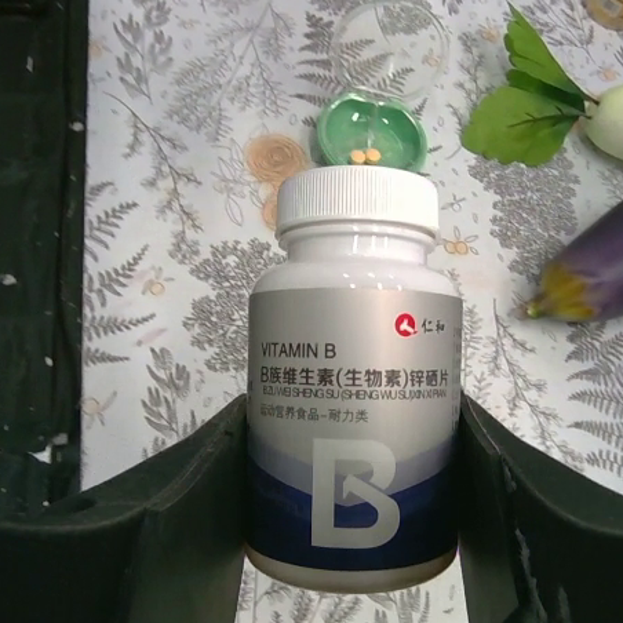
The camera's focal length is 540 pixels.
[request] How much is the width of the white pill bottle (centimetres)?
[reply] The white pill bottle: about 4.6 cm.
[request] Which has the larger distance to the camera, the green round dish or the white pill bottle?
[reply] It's the green round dish.
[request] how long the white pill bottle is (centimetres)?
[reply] Somewhere around 8.6 cm.
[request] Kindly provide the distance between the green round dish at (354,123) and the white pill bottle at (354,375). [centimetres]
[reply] The distance is about 30.4 cm.
